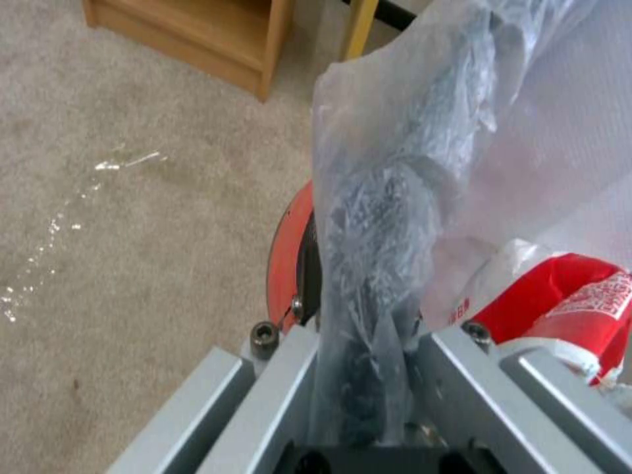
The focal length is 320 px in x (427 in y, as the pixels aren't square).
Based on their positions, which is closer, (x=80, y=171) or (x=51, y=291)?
(x=51, y=291)

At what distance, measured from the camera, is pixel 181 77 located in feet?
2.253

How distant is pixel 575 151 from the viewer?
127mm

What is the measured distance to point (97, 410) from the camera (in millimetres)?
396

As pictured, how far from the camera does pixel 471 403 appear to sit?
2.97 inches

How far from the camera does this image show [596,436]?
0.065 m

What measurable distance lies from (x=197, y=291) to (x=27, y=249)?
23.5 centimetres

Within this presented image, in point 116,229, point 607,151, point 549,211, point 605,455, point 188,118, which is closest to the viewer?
point 605,455

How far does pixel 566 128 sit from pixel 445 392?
98mm

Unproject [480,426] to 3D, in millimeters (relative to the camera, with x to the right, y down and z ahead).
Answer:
(38, 33, 73)

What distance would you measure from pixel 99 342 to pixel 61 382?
0.051 meters

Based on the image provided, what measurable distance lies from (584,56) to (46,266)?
1.915 ft

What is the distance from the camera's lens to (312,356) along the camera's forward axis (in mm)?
87

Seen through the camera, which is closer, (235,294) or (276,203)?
(235,294)

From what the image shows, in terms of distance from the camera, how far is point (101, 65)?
0.640 meters

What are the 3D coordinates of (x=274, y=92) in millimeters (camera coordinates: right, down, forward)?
(-91, -247, 750)

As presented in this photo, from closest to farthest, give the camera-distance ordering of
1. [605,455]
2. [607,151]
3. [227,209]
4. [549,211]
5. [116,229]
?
[605,455], [607,151], [549,211], [116,229], [227,209]

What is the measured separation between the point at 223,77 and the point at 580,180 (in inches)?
27.60

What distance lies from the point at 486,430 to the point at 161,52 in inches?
31.52

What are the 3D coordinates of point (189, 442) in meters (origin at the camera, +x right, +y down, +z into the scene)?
(-0.025, 0.032, 0.065)

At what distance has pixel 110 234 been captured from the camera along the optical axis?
0.494 meters

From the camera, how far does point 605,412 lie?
6.8cm
